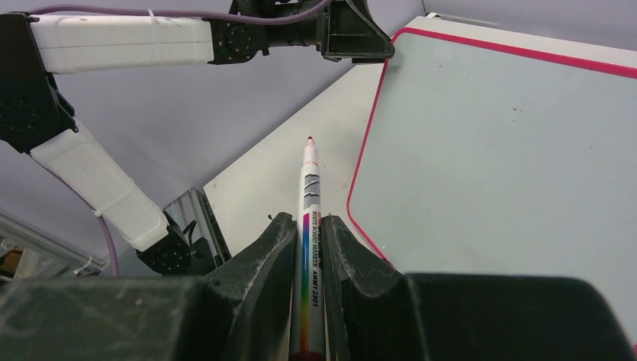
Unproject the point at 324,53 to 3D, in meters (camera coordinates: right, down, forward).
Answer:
(0.007, -0.154, 0.402)

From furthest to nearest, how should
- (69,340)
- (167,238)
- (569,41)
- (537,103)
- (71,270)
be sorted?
(71,270) → (569,41) → (167,238) → (537,103) → (69,340)

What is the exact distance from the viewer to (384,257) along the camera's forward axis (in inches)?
17.20

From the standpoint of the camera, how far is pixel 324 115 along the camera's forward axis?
756 mm

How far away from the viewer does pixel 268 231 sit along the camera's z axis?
11.5 centimetres

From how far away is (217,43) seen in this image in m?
0.409

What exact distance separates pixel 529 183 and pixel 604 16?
1.537 feet

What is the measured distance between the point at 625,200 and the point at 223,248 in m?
0.583

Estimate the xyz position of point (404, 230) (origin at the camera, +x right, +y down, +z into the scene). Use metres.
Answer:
(0.103, 0.059, 0.397)

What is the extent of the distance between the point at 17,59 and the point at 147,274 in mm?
461

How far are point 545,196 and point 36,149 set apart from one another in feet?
1.625

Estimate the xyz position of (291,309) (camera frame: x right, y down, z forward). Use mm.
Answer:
(-8, 39, 101)

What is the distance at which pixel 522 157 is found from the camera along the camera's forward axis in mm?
267

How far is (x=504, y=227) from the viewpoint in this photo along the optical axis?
280mm

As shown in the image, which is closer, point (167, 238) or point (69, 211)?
point (167, 238)

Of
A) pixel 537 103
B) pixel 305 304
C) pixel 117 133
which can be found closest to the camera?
pixel 305 304

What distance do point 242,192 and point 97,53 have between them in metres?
0.404

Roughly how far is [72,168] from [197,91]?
14.17 inches

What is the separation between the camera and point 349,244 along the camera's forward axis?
0.334ft

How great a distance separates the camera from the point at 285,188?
2.151ft

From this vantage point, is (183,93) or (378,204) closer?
(378,204)

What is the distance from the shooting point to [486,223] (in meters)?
0.296

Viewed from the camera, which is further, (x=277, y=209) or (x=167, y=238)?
(x=277, y=209)
